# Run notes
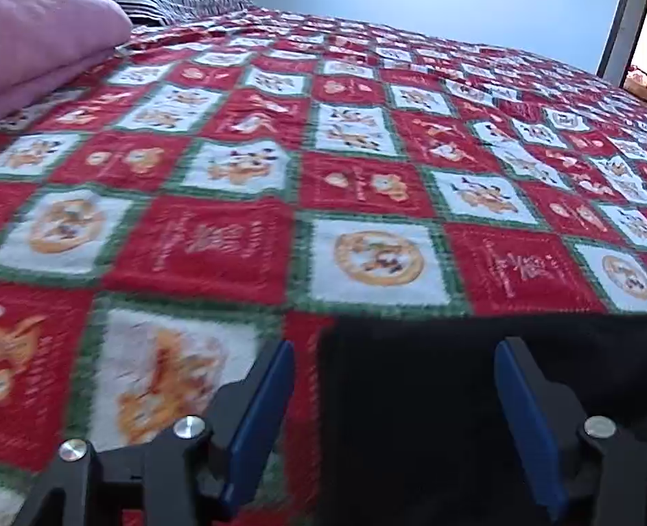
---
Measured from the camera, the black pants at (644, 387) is 0.15 meters away.
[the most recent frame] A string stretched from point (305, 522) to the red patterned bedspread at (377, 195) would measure 0.22 meters.
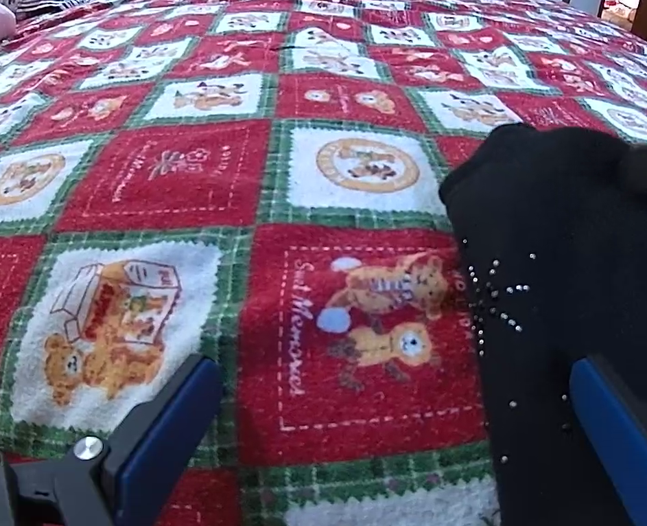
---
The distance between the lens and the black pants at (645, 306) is 0.11 meters.
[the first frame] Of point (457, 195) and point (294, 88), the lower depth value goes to point (457, 195).
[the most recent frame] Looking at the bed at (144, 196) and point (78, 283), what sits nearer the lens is point (78, 283).
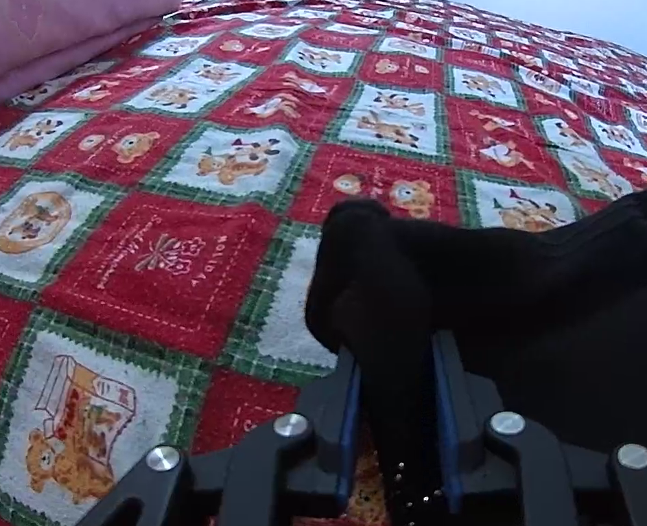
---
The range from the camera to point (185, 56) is 0.42 meters.
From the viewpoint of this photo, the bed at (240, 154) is 0.26 meters away.
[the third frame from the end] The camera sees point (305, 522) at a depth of 0.13 meters.
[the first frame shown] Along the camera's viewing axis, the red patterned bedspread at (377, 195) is 0.30 meters out.
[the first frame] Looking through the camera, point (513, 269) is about 0.24 meters away.
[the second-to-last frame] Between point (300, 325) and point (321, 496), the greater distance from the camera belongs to point (300, 325).
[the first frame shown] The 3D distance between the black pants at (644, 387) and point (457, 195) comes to 0.20 meters.
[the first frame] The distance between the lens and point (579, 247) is 0.27 meters.
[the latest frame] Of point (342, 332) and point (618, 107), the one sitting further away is point (618, 107).
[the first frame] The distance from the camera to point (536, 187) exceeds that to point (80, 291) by 0.16 meters.
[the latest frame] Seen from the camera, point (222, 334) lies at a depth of 0.16 meters.
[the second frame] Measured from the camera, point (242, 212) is 0.17 meters away.
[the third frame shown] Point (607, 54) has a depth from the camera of 0.90 meters.
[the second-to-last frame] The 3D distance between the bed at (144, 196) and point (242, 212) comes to 0.05 meters.
